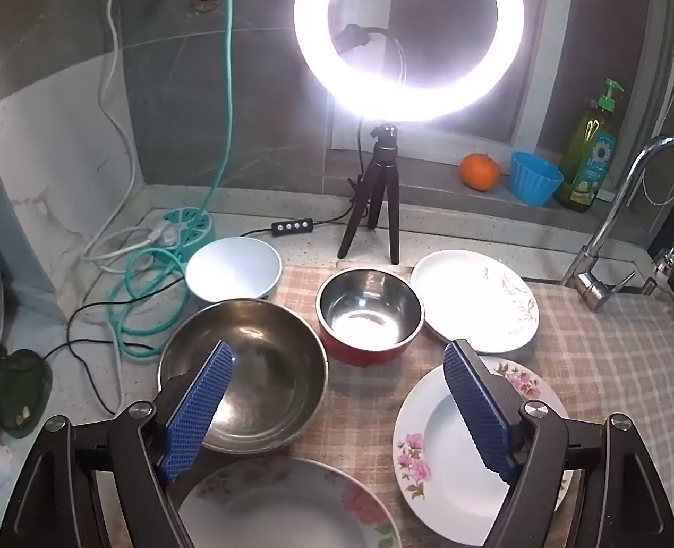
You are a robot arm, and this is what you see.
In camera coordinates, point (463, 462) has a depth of 26 cm.
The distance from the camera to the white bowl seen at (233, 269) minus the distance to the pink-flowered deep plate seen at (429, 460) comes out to 13 cm.
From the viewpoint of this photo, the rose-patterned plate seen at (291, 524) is 22 cm away.
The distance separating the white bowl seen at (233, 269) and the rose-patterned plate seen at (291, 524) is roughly 29 cm.
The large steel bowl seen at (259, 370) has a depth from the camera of 29 cm.
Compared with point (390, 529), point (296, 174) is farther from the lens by 33 cm.
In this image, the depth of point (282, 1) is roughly 33 cm.
